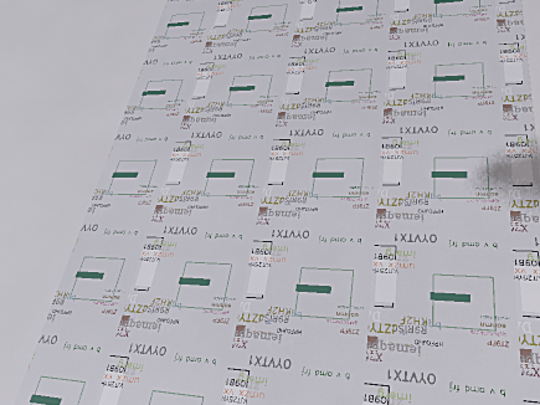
### State how much farther from the camera pixel <175, 162> is than pixel <401, 236>. [centimetres]
5.4 cm.

### Please tell me the depth of pixel <464, 14> as seen from the camera. [centimetres]
24.8 cm.

### Compared with pixel <75, 216>, is pixel <462, 188> farther from the camera?
No.

### How far does pixel <467, 76> lie from the point of view of this shot? [centimetres]
23.0 cm.

